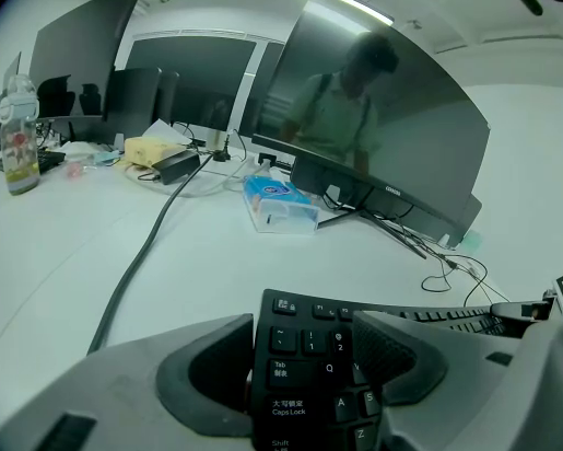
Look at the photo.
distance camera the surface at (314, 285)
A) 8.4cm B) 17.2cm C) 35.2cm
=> B
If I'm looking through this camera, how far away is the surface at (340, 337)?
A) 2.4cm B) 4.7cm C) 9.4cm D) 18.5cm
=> C
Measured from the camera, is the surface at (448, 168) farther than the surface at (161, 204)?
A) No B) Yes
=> B
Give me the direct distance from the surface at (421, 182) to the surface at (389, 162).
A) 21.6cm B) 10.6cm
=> B
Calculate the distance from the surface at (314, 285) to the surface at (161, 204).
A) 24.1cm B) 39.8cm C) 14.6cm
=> A
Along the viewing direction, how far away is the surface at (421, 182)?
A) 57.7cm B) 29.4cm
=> B
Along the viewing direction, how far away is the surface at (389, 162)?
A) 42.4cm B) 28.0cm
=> B
